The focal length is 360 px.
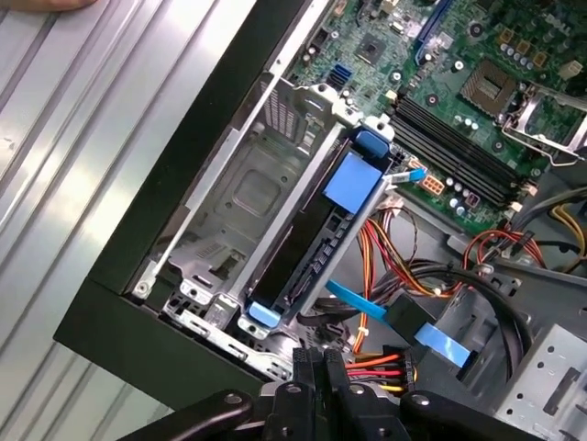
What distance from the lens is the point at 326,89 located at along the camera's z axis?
184mm

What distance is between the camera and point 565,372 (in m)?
0.193

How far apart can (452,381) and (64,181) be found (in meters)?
0.386

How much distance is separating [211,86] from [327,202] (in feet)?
0.266

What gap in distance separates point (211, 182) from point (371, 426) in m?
0.129

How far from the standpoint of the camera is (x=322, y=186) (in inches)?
7.55

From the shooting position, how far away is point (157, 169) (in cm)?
16.9

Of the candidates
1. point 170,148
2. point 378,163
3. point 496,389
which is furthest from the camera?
point 496,389

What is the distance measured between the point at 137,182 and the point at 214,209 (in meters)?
0.078

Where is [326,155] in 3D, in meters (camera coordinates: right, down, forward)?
(0.017, -0.037, 0.192)

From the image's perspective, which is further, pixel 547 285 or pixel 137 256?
pixel 547 285

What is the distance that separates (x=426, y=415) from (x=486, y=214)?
0.944 feet

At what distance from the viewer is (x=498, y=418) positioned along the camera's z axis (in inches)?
7.59

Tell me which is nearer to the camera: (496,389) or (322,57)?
(496,389)

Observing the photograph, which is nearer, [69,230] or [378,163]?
[378,163]

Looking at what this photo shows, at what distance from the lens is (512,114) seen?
1.077 ft

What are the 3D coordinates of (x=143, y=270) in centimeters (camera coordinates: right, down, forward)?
(-7.3, 2.2, 17.6)

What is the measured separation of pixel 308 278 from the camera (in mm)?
200

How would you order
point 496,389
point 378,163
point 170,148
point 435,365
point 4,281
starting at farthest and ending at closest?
1. point 4,281
2. point 435,365
3. point 496,389
4. point 378,163
5. point 170,148

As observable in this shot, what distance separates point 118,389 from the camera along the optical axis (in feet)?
1.150

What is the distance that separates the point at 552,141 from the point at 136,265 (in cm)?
36.6

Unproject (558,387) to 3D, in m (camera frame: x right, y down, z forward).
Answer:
(0.143, 0.087, 0.194)

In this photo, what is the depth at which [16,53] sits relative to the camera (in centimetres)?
33.1
